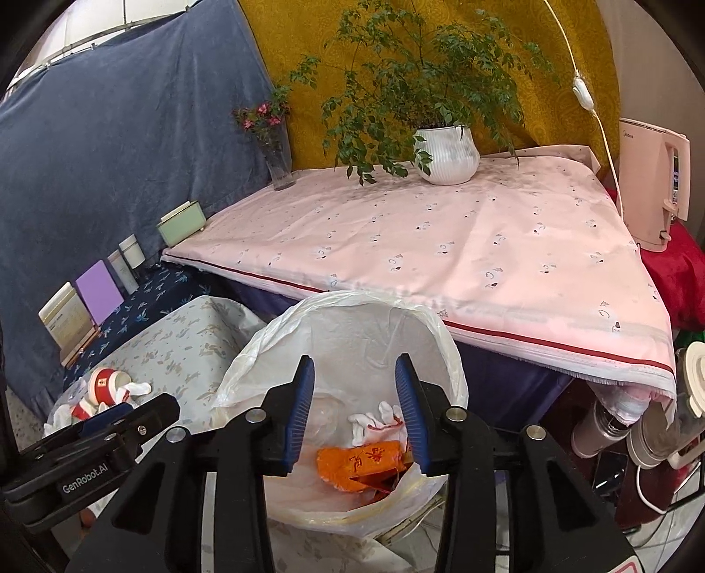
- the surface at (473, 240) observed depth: 33.8 centimeters.
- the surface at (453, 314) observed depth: 24.8 centimeters.
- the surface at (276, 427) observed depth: 7.3 centimeters.
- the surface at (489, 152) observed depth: 65.5 centimeters.
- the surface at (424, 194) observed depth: 53.8 centimeters.
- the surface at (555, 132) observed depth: 47.7 centimeters.
